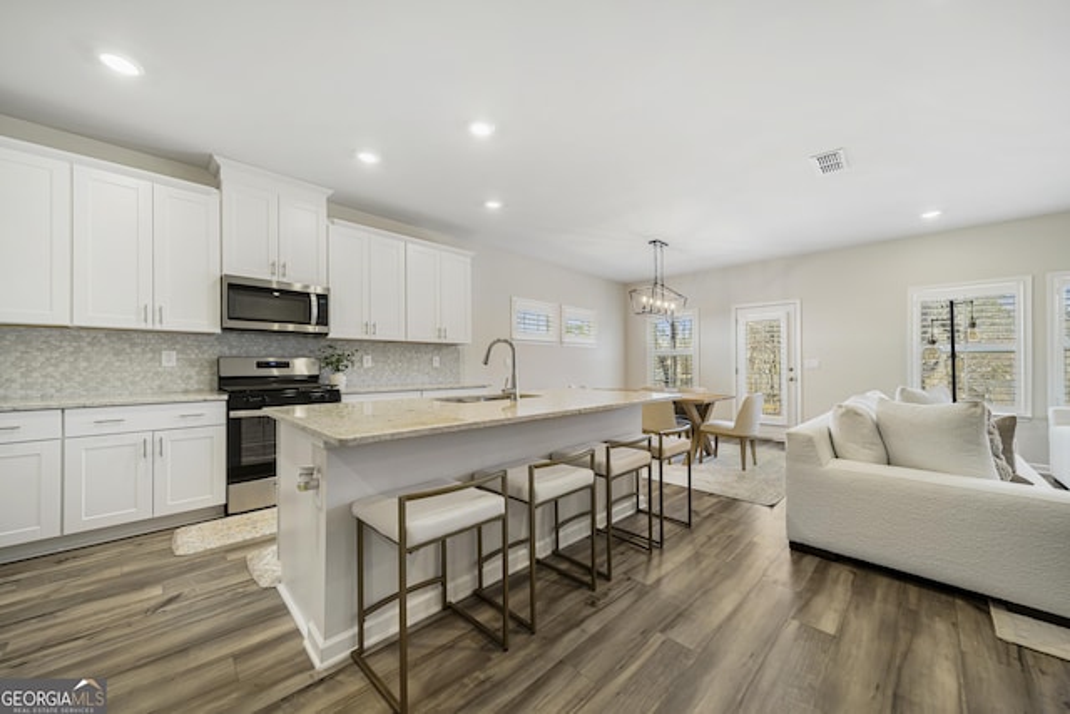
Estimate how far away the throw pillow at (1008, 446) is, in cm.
273.8
